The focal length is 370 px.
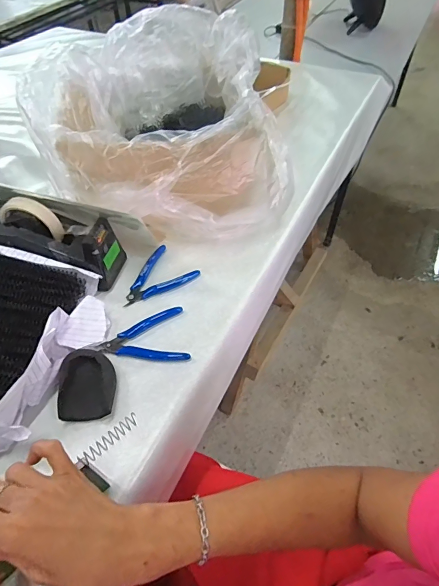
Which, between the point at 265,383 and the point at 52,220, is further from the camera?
the point at 265,383

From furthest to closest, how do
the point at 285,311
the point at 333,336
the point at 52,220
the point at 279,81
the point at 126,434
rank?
the point at 333,336 > the point at 285,311 > the point at 279,81 > the point at 52,220 > the point at 126,434

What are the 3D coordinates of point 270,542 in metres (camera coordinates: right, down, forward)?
(0.041, 0.203, 0.299)

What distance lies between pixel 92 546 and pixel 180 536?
64 millimetres

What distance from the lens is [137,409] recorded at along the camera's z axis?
438 millimetres

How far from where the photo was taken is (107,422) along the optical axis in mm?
428

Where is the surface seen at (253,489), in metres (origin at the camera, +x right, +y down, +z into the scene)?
(0.030, 0.174, 0.326)

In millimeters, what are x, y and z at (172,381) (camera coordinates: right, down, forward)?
(-59, 111, 460)

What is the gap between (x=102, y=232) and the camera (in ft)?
1.681

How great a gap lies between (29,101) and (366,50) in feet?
4.724

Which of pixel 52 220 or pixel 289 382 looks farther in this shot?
pixel 289 382

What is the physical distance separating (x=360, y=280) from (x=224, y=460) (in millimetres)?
911

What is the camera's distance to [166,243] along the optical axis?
607 mm

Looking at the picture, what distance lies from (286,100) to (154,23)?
40.5cm

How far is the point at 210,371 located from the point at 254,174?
280mm

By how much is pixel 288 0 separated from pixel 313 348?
1073mm

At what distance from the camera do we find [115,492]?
378mm

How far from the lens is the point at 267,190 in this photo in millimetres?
547

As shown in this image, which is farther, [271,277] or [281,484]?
[271,277]

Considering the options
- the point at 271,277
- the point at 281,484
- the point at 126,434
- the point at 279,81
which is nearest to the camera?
the point at 281,484

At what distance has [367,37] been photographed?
56.53 inches

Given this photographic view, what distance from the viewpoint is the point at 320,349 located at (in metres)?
1.362

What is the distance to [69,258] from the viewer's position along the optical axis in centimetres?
51.6
